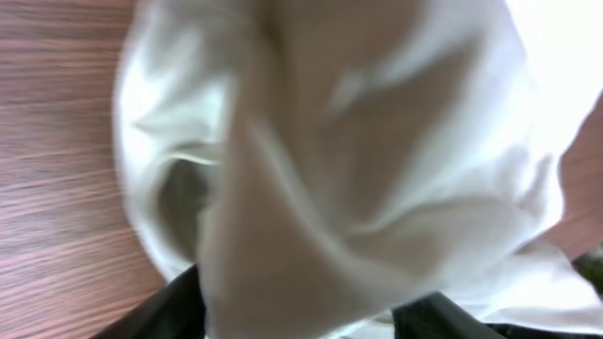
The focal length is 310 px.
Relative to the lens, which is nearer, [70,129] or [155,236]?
[70,129]

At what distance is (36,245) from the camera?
101 millimetres

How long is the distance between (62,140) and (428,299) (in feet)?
0.360

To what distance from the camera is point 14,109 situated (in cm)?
8.2

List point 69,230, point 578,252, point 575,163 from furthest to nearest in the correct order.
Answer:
1. point 578,252
2. point 575,163
3. point 69,230

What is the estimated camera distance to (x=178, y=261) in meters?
0.120

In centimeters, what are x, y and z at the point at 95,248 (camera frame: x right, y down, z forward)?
(-7.6, 2.9, 11.2)

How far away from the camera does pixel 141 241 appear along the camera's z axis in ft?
0.392

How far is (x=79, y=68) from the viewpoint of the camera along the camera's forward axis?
0.084 metres

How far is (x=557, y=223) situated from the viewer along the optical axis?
0.402m

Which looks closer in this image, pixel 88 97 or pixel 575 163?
pixel 88 97

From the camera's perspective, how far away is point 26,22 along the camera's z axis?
7.5cm

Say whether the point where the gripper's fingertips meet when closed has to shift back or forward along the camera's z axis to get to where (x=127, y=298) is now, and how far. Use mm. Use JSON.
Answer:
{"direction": "forward", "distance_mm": 34}

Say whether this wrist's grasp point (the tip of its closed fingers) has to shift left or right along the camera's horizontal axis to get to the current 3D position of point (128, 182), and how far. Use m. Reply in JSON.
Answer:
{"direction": "left", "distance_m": 0.059}

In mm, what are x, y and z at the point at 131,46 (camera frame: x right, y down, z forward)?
(-49, -36, 88)

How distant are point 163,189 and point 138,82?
3.8cm

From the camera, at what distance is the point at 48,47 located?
0.261 feet

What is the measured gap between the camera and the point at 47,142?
89 millimetres

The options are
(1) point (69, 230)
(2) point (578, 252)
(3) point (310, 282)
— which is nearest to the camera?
(3) point (310, 282)

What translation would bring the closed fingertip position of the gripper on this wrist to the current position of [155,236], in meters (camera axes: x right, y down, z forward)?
(-0.055, -0.008, 0.020)

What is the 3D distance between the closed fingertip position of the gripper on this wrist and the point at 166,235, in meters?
0.054

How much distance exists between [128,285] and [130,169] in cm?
5.5

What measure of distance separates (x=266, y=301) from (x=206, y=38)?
0.075m

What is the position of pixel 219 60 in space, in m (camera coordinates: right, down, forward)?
(-0.025, -0.033, 0.091)

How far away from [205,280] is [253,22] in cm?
7.5
